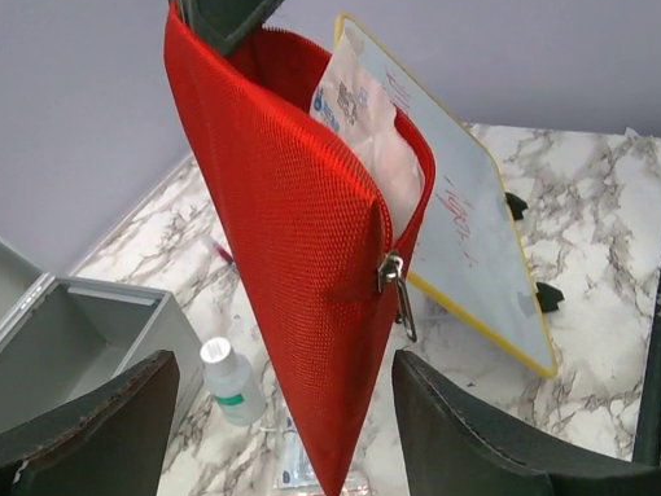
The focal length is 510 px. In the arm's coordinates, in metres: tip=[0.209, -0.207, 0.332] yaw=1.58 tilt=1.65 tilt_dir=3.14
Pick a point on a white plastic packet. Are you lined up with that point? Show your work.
White plastic packet: pixel (350, 101)
Going straight down, the gripper lands at: (301, 403)
Error right in the image ≈ 0.030 m
Error up in the image ≈ 0.067 m
Image right, in the arm's axes = (cos(yaw), sin(yaw)) = (cos(1.58), sin(1.58)) = (-0.009, 1.000)
Image up, in the arm's axes = (-sin(yaw), cos(yaw)) = (-1.000, -0.009)
Move = error right × image right + error up × image up = 0.030 × (-0.009, 1.000) + 0.067 × (-1.000, -0.009) = (-0.067, 0.029) m
Target = tip + move = (0.209, -0.207) + (-0.067, 0.029) = (0.142, -0.178) m
Length of the move = √((-0.067)² + 0.029²) = 0.073 m
Lined up (within 0.02 m)? 0.073 ≥ 0.02, so no
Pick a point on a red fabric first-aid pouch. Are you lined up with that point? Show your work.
Red fabric first-aid pouch: pixel (301, 209)
Going straight down, the gripper lands at: (301, 403)
Error right in the image ≈ 0.014 m
Error up in the image ≈ 0.017 m
Image right, in the arm's axes = (cos(yaw), sin(yaw)) = (cos(1.58), sin(1.58)) = (-0.009, 1.000)
Image up, in the arm's axes = (-sin(yaw), cos(yaw)) = (-1.000, -0.009)
Move = error right × image right + error up × image up = 0.014 × (-0.009, 1.000) + 0.017 × (-1.000, -0.009) = (-0.017, 0.014) m
Target = tip + move = (0.209, -0.207) + (-0.017, 0.014) = (0.192, -0.193) m
Length of the move = √((-0.017)² + 0.014²) = 0.022 m
Lined up (within 0.02 m)? 0.022 ≥ 0.02, so no
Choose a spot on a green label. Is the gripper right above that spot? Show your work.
Green label: pixel (230, 402)
Going straight down, the gripper lands at: (301, 403)
Error right in the image ≈ -0.127 m
Error up in the image ≈ 0.174 m
Image right, in the arm's axes = (cos(yaw), sin(yaw)) = (cos(1.58), sin(1.58)) = (-0.009, 1.000)
Image up, in the arm's axes = (-sin(yaw), cos(yaw)) = (-1.000, -0.009)
Move = error right × image right + error up × image up = -0.127 × (-0.009, 1.000) + 0.174 × (-1.000, -0.009) = (-0.173, -0.129) m
Target = tip + move = (0.209, -0.207) + (-0.173, -0.129) = (0.036, -0.336) m
Length of the move = √((-0.173)² + (-0.129)²) = 0.216 m
Lined up (within 0.02 m)? 0.216 ≥ 0.02, so no
